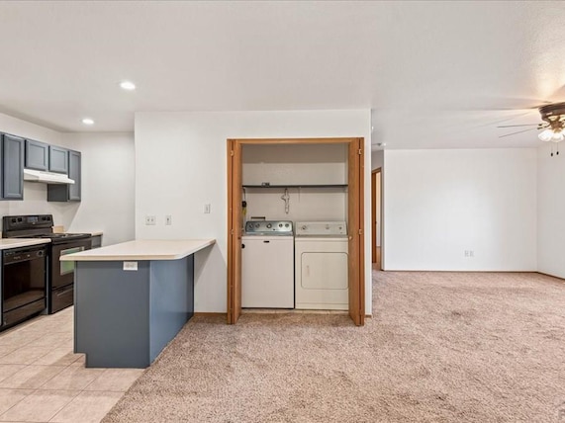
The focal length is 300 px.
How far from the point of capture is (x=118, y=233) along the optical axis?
4452mm

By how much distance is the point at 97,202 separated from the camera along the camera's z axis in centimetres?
446

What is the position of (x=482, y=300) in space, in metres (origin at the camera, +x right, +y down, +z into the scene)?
(2.69, 1.21, 4.14)

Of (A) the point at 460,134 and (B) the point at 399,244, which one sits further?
(B) the point at 399,244

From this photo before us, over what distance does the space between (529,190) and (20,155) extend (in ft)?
26.7

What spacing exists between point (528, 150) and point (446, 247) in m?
2.40

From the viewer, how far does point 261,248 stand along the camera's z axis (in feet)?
12.3

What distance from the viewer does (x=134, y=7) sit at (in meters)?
1.67

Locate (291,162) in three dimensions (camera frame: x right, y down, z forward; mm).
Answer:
(125, -701, 4331)

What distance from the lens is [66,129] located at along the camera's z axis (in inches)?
170

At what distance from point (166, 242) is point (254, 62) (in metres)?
2.01

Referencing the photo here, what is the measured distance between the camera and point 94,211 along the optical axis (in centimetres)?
445

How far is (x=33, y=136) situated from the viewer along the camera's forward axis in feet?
13.0

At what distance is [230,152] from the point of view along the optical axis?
11.0 feet

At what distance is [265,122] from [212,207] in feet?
3.81

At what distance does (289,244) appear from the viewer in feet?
12.3

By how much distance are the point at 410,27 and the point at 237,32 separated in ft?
3.51

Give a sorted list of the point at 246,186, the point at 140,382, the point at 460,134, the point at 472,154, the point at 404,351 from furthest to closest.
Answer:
1. the point at 472,154
2. the point at 460,134
3. the point at 246,186
4. the point at 404,351
5. the point at 140,382

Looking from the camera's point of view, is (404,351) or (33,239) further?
(33,239)

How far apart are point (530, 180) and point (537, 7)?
5373 mm

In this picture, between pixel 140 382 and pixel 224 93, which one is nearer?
pixel 140 382

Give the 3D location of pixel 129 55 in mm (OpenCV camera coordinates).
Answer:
(-1128, -1146, 2206)

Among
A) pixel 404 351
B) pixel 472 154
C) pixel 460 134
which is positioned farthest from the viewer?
pixel 472 154
